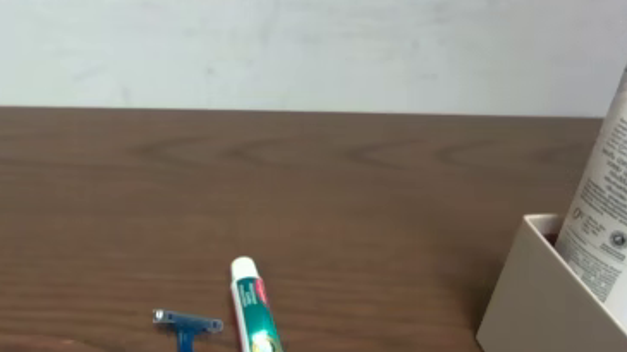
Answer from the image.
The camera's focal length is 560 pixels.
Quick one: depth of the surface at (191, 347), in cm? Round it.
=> 31 cm
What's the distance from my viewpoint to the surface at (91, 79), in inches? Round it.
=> 22 in
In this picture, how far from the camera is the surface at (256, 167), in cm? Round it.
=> 51 cm
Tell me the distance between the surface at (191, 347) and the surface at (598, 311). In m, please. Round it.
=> 0.20 m
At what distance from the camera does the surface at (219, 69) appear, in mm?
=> 583 mm
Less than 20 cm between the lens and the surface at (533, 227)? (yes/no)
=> no
